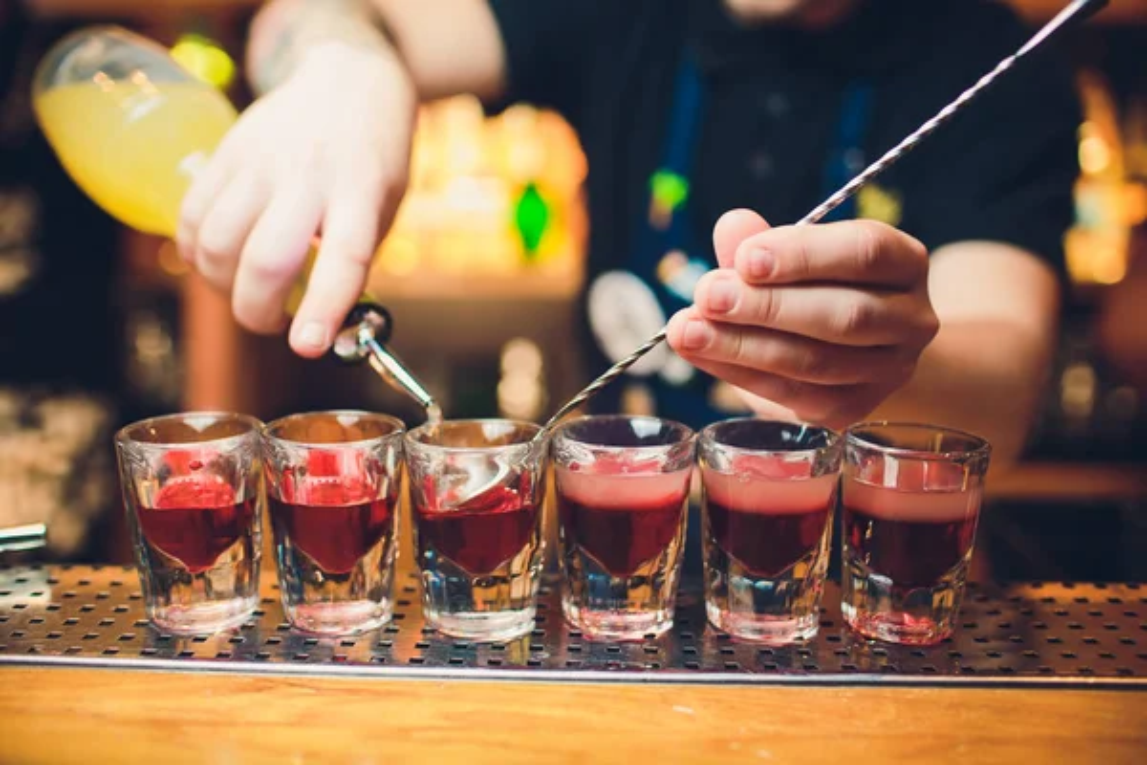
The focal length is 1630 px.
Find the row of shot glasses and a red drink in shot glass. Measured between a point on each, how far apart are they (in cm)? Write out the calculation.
Row of shot glasses: at (591, 519), depth ~ 53.3 cm
Red drink in shot glass: at (622, 521), depth ~ 53.0 cm
Offset across the image ~ 1.0 cm
Depth offset = 53.3 - 53.0 = 0.3 cm
Total distance = sqrt(offset across the image**2 + depth offset**2) = sqrt(1.0**2 + 0.3**2) = 1.0 cm
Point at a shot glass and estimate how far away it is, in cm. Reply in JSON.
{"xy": [194, 517], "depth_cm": 53.4}
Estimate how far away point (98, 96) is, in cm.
62.9
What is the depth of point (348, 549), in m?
0.535
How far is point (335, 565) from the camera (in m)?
0.537
